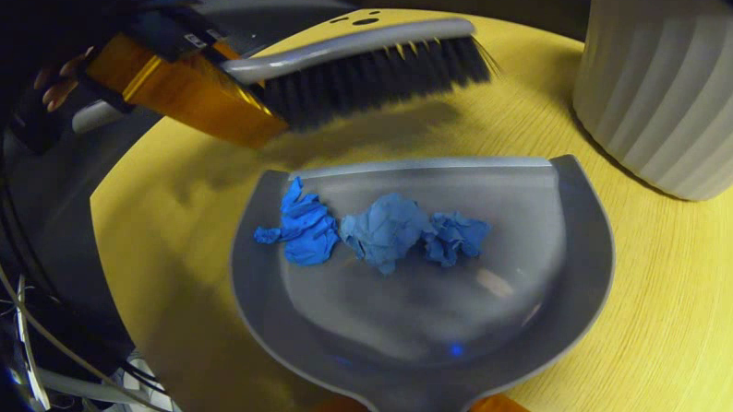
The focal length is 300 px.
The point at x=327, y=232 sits 187 millimetres from the camera.
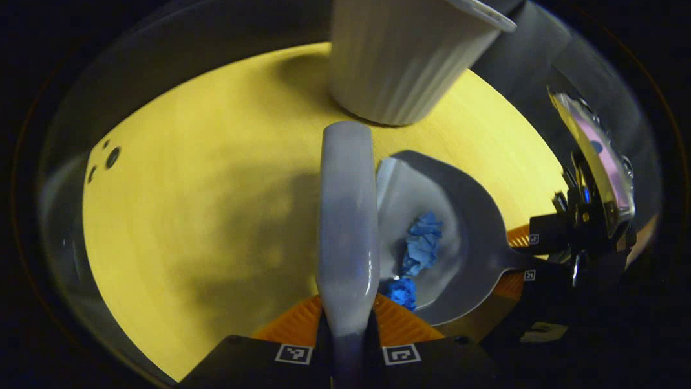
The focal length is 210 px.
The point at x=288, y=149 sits 230 millimetres from the camera.
